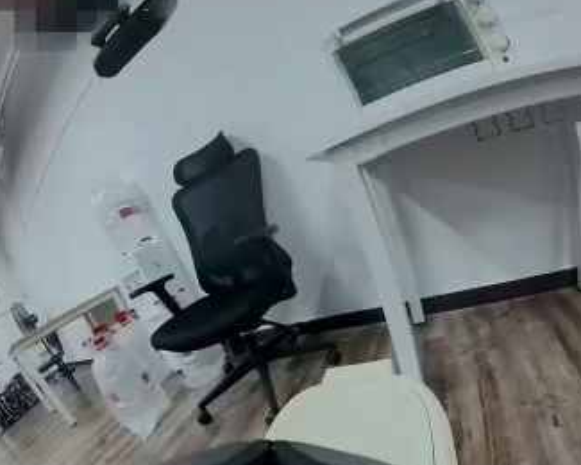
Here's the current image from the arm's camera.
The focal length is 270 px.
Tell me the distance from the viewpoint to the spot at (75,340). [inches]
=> 120.0 in.
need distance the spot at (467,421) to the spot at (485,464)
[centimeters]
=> 14.2 cm.
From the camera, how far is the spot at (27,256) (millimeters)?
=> 3010 mm.
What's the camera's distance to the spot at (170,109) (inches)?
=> 57.1 in.
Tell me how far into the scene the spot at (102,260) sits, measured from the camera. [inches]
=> 82.1 in.
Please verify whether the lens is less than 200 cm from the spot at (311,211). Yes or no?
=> Yes.
